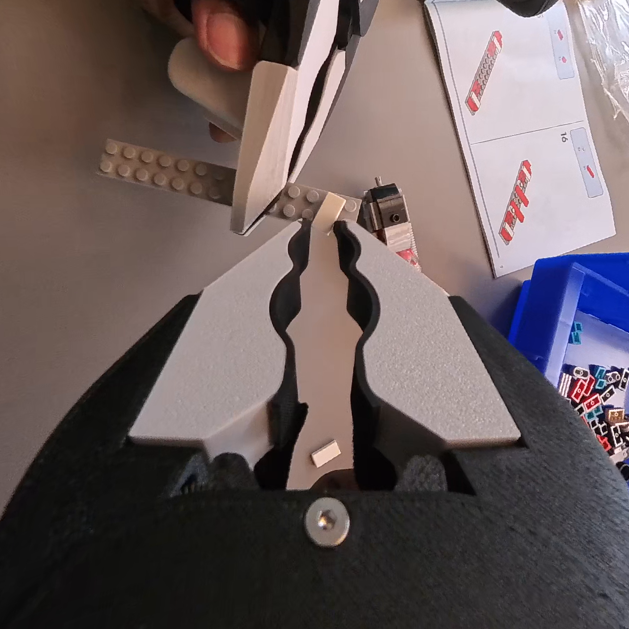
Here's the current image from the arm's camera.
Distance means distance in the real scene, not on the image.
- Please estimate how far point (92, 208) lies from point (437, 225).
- 8.1 in
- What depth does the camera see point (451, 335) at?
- 3.4 in
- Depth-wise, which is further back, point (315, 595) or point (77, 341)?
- point (77, 341)
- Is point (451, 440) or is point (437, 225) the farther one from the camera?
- point (437, 225)
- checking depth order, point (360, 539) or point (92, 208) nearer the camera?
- point (360, 539)
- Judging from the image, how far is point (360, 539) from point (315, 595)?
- 0.3 in
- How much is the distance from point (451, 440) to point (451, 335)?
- 1.0 in
